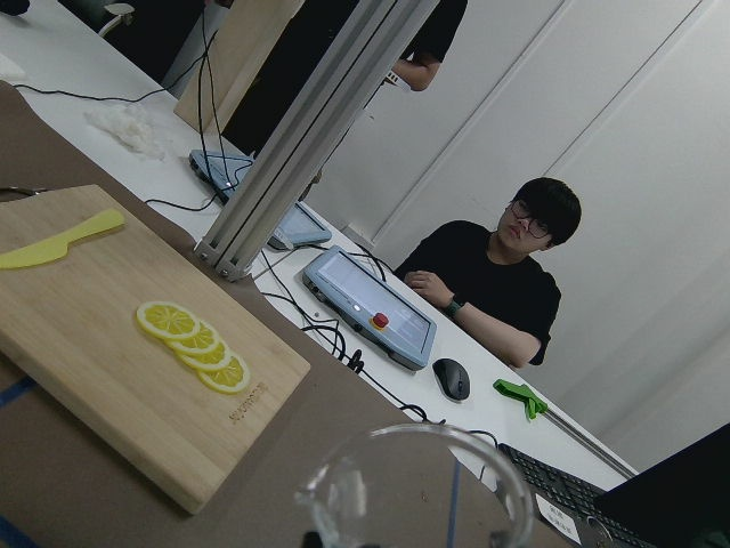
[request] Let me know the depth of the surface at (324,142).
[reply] 578 mm.
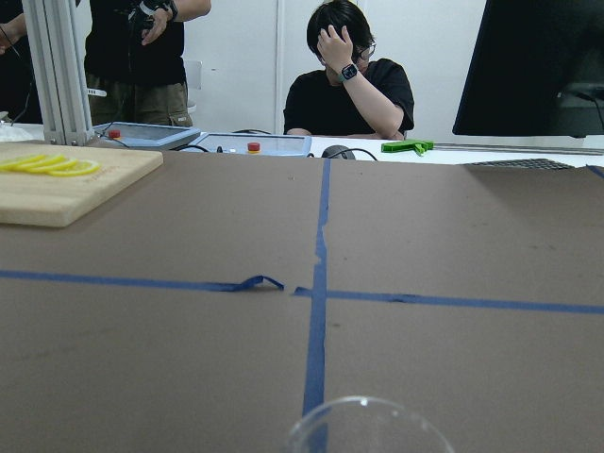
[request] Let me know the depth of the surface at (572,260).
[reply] 383 mm.
